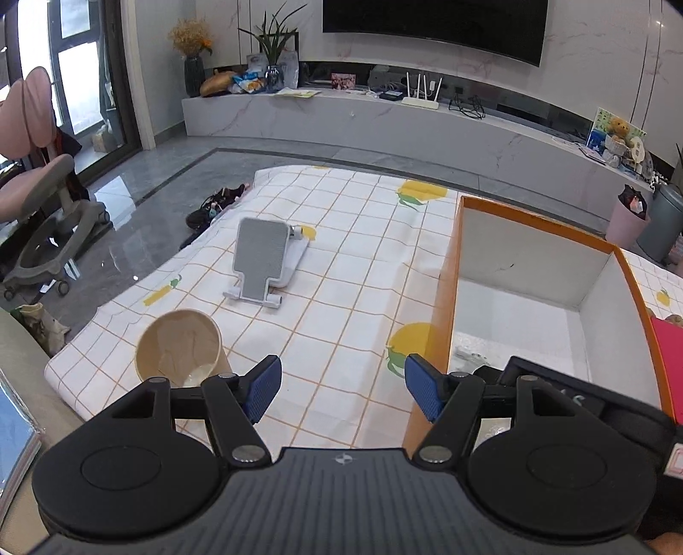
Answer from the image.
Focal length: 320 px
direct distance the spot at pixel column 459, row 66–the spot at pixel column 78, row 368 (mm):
1979
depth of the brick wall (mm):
not in view
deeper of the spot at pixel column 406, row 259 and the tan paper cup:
spot at pixel column 406, row 259
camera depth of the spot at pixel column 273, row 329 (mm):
332
